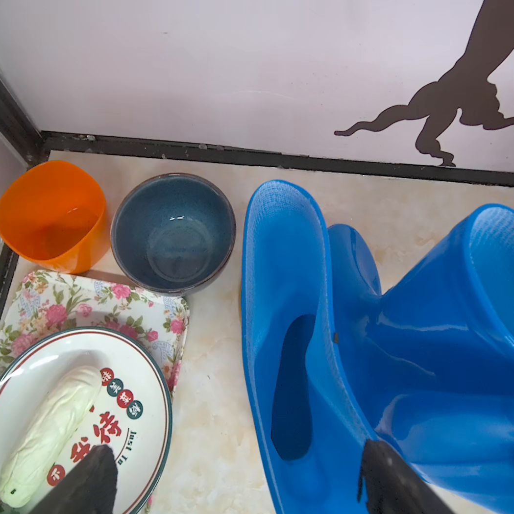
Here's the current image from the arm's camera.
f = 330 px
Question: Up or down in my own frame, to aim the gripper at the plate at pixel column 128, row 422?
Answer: down

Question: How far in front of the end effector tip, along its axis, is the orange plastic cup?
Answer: 34.0cm

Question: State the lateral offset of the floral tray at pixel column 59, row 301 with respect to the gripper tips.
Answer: left 21.2cm

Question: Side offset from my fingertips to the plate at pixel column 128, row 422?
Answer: left 11.5cm

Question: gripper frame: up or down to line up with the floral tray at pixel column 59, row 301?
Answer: down

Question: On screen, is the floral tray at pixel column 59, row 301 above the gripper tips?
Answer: yes

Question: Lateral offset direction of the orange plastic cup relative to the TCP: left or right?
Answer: left

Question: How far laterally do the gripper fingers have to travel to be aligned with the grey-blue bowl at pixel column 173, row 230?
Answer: left 7.7cm

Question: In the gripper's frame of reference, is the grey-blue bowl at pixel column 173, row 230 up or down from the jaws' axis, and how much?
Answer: down 4.7cm

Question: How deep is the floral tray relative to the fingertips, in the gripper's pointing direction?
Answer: 28.2cm

